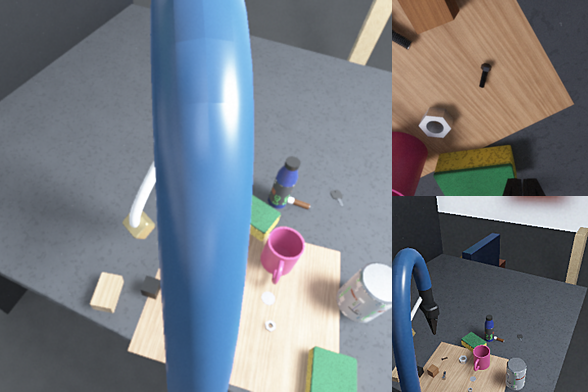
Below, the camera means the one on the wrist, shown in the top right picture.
For the fingertips to be even with the sponge located at (475, 173), the arm must advance 4 inches.
The hand is nearer to either the block located at (429, 13) or the nut located at (435, 127), and that one is the block.
To grasp the bolt located at (484, 73), the jaws have to slide left.
The sponge located at (475, 173) is positioned to the gripper's left.
